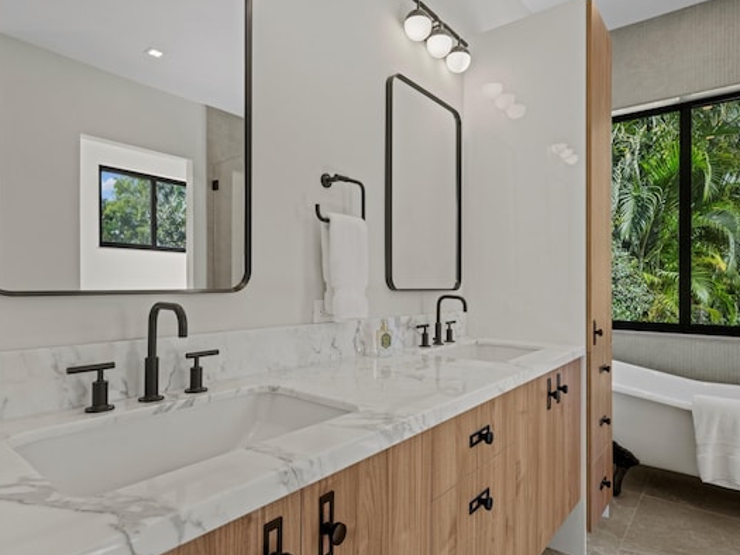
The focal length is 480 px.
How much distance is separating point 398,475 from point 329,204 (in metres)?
0.97

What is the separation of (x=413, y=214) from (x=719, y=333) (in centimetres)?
249

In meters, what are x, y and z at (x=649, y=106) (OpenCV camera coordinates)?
(2.02, -1.24, 3.41)

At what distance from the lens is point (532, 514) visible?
61.1 inches

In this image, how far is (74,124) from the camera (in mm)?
1022

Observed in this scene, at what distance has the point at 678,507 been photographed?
2.38 meters

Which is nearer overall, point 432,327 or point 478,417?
point 478,417

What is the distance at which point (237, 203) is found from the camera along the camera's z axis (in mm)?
1328

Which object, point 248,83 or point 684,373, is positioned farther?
point 684,373

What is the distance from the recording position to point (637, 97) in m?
3.39

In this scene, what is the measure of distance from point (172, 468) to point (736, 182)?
3738mm

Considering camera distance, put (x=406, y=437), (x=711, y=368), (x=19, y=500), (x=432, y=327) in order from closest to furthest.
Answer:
(x=19, y=500) < (x=406, y=437) < (x=432, y=327) < (x=711, y=368)

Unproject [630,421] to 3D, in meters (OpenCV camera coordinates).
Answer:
(1.43, 0.79, 2.55)

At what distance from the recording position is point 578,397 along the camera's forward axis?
79.4 inches

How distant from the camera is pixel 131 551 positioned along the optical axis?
499mm

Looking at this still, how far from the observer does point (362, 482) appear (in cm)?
83

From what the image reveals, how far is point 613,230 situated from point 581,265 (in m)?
1.83

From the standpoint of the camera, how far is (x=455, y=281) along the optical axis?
2.35 meters

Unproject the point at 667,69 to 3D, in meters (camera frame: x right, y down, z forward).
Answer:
(2.07, -1.44, 3.27)

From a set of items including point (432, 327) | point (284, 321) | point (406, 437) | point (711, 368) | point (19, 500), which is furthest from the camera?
point (711, 368)

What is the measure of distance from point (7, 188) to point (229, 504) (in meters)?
0.76

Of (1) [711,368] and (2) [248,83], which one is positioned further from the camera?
(1) [711,368]

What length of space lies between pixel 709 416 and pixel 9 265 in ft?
9.10
